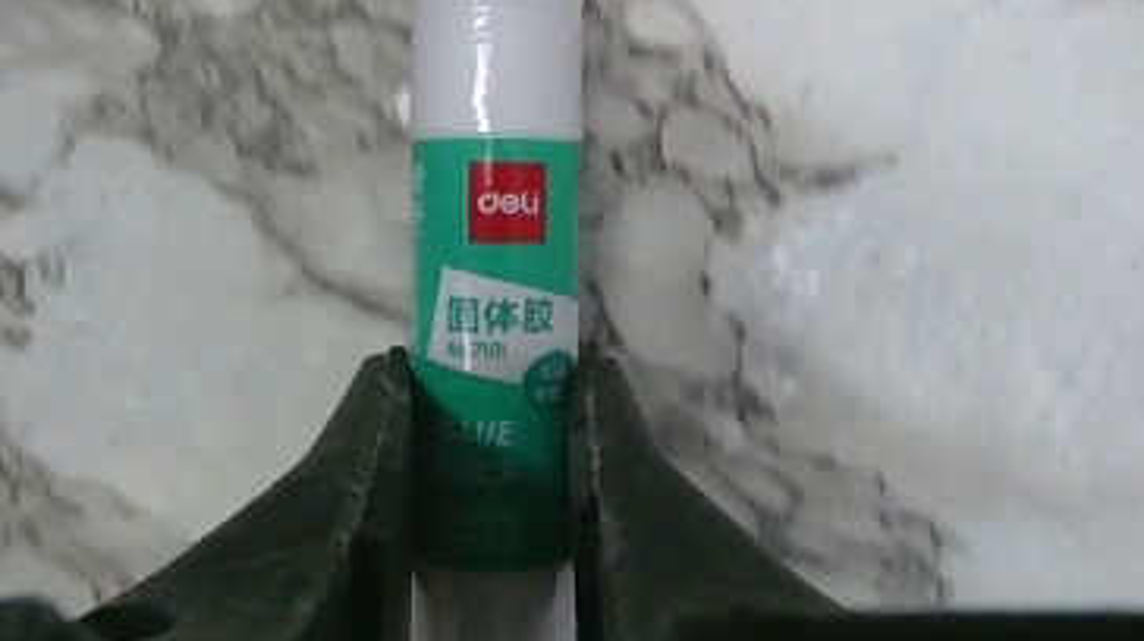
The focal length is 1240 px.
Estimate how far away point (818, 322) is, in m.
0.153
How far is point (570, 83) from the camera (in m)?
0.141
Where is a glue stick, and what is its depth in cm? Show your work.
Pixel: (495, 7)
Opposite edges: (413, 312), (576, 312)
Size in the image = 576 - 413 = 163 px
Real size ≈ 1.8 cm
Distance from the camera = focal length × real size / size in the image = 1240 × 1.8 / 163 = 13.7 cm
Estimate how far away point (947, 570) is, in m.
0.153
